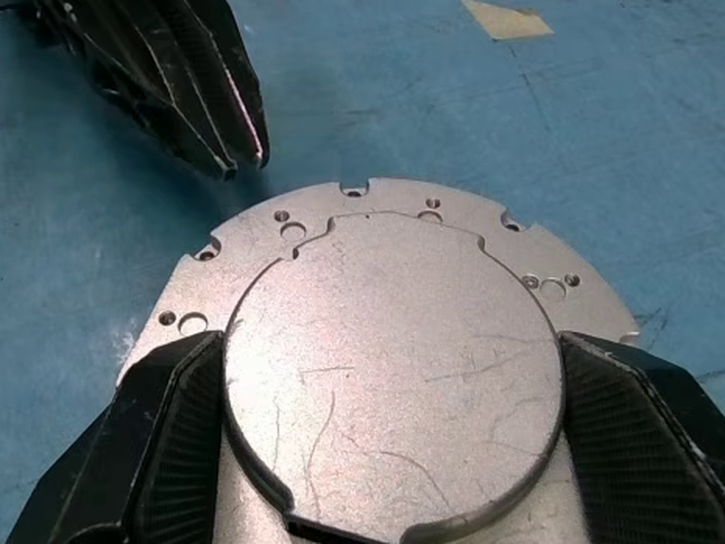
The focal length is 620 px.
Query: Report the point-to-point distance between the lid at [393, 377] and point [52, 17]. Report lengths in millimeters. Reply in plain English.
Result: Just about 122 millimeters.
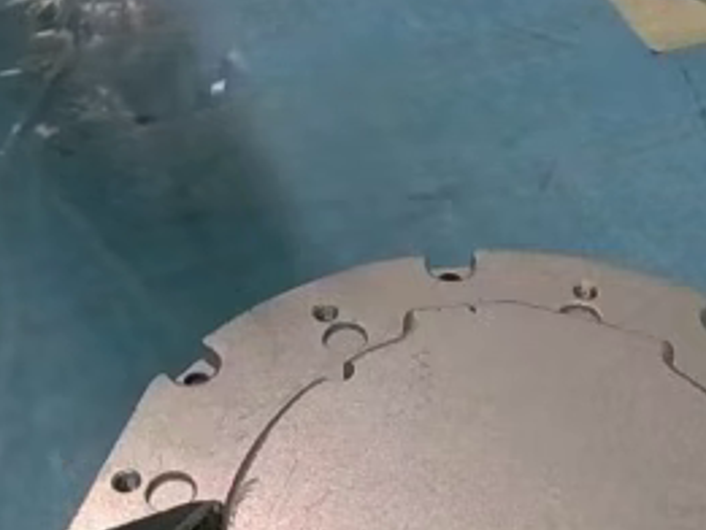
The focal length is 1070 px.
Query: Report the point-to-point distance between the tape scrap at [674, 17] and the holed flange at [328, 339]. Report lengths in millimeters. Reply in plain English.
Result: Just about 158 millimeters.
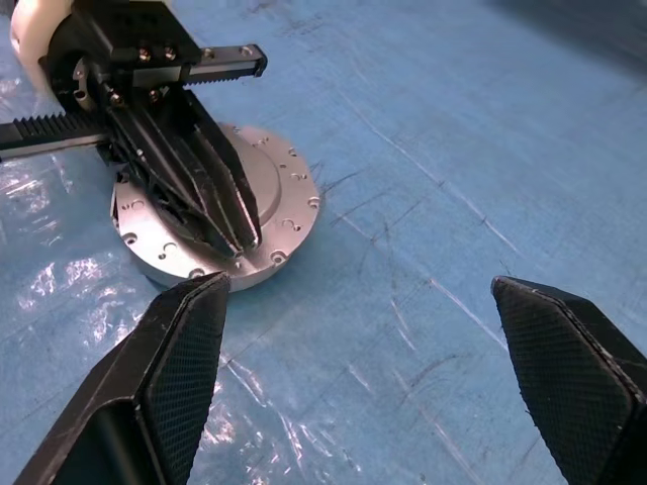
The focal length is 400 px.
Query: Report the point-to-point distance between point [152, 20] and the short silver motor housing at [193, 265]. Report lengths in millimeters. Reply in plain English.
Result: Just about 97 millimeters.
